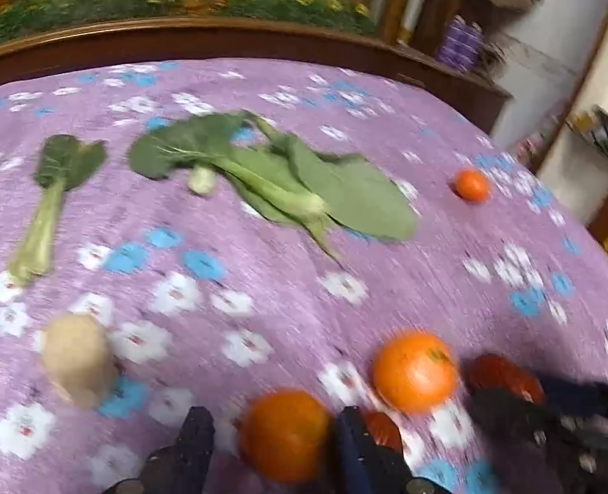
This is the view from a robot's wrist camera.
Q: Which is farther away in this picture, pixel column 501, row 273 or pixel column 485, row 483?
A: pixel column 501, row 273
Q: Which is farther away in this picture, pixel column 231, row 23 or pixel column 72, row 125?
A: pixel column 231, row 23
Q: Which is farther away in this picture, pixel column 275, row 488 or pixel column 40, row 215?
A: pixel column 40, row 215
